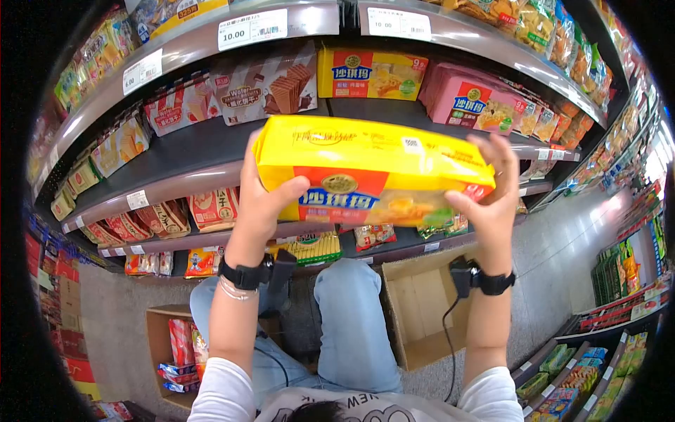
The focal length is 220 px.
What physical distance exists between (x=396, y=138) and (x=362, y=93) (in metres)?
0.335

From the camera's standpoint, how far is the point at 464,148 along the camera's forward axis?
206 mm

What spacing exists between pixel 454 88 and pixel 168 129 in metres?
0.684

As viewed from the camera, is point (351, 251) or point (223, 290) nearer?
point (223, 290)

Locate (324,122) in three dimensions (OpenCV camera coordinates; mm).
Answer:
(-26, -80, 185)

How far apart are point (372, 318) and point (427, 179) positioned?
37.4 cm

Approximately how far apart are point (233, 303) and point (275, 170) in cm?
19.1

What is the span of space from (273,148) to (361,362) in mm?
468

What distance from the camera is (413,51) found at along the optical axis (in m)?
0.358

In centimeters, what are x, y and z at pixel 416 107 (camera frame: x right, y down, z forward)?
(15.9, -25.7, 47.9)

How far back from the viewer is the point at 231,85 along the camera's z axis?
0.311 metres

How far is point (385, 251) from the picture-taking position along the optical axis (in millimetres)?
927

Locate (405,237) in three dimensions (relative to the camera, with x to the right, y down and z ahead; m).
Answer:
(0.238, 0.117, 0.953)

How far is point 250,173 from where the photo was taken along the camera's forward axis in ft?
0.693

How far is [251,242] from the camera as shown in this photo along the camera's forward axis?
8.62 inches

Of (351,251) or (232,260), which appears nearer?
(232,260)

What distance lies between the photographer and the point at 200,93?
345 mm

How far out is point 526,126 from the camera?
456 mm

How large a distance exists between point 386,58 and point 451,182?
0.348 metres

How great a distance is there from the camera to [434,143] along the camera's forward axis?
196mm
